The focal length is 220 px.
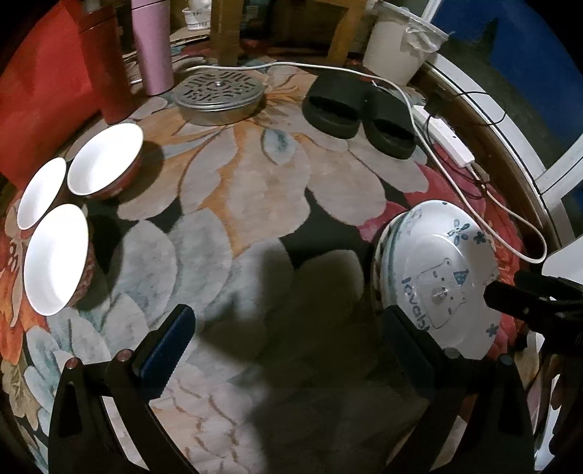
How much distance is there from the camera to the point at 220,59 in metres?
0.323

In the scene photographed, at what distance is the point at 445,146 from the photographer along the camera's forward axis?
366 mm

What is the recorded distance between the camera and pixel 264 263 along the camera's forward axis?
8.22 inches

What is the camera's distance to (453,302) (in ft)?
0.643

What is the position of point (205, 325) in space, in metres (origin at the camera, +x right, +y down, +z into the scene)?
(-0.074, 0.072, 0.177)

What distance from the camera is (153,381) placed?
0.198ft

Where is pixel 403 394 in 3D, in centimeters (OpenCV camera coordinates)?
(11.8, 16.0, 17.4)

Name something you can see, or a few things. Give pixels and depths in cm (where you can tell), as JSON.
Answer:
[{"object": "red cylinder", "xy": [106, 73]}, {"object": "pink tumbler", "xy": [151, 43]}, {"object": "perforated metal lid", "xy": [219, 90], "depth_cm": 25.9}]

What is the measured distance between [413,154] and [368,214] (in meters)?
0.193

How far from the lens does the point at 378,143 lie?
0.304m

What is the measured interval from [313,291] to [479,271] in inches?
8.56

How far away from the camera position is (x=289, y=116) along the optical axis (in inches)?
12.06

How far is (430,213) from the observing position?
212 mm

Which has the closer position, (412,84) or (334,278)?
(334,278)

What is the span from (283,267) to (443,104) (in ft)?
1.638

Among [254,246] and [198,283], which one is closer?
[198,283]

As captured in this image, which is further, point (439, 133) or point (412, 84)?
point (412, 84)

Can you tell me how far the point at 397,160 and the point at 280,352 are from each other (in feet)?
1.054
